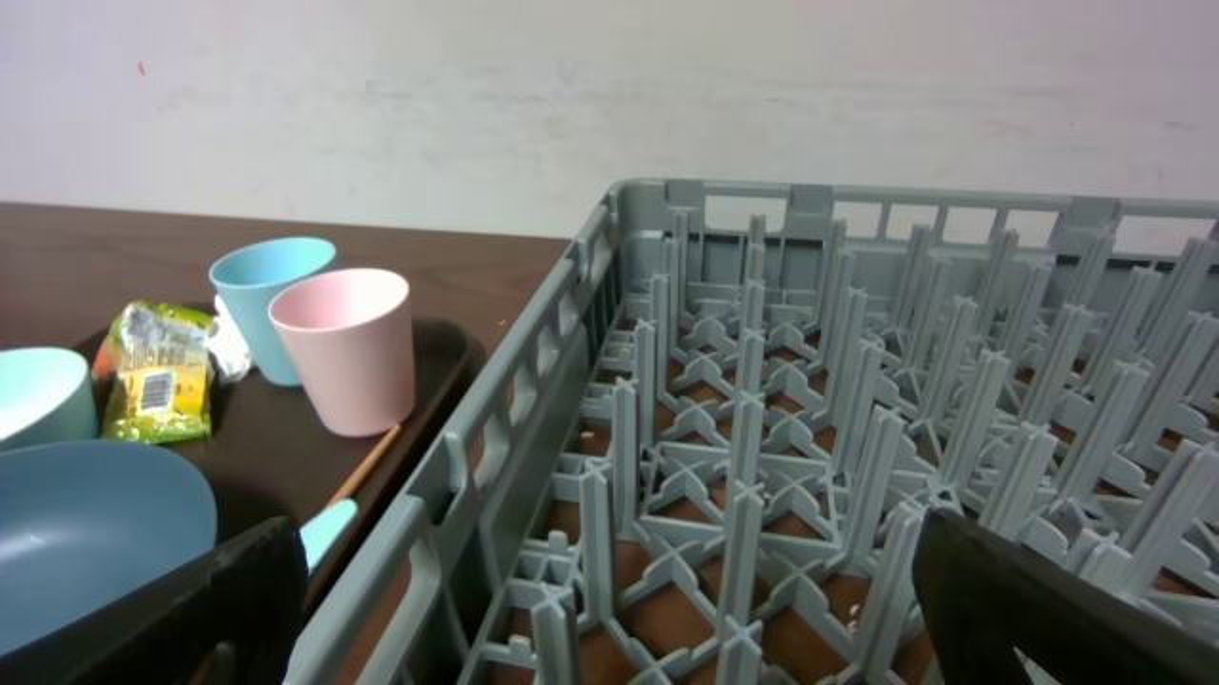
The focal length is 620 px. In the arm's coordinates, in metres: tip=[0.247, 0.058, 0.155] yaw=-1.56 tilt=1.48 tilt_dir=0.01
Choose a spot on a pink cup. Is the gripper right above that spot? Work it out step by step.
Pink cup: at (370, 400)
Where the gripper would land: below the image
Offset right in the image: about -0.143 m
Offset up in the image: about 0.229 m
Image right, in the arm's axes = (cos(yaw), sin(yaw)) = (cos(-1.56), sin(-1.56)) = (0.011, -1.000)
Image up, in the arm's axes = (-sin(yaw), cos(yaw)) = (1.000, 0.011)
Move = offset right * image right + offset up * image up = -0.143 * (0.011, -1.000) + 0.229 * (1.000, 0.011) = (0.227, 0.146) m
Goal = tip + move = (0.247, 0.058) + (0.227, 0.146) = (0.474, 0.204) m
Length of the move = sqrt(0.227^2 + 0.146^2) = 0.270 m
Lined up (within 0.02 m)? 0.270 >= 0.02, so no
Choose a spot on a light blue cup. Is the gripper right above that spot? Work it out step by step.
Light blue cup: at (286, 259)
Where the gripper would land: below the image
Offset right in the image: about -0.223 m
Offset up in the image: about 0.329 m
Image right, in the arm's axes = (cos(yaw), sin(yaw)) = (cos(-1.56), sin(-1.56)) = (0.011, -1.000)
Image up, in the arm's axes = (-sin(yaw), cos(yaw)) = (1.000, 0.011)
Move = offset right * image right + offset up * image up = -0.223 * (0.011, -1.000) + 0.329 * (1.000, 0.011) = (0.327, 0.227) m
Goal = tip + move = (0.247, 0.058) + (0.327, 0.227) = (0.574, 0.285) m
Length of the move = sqrt(0.327^2 + 0.227^2) = 0.398 m
Lined up (within 0.02 m)? 0.398 >= 0.02, so no
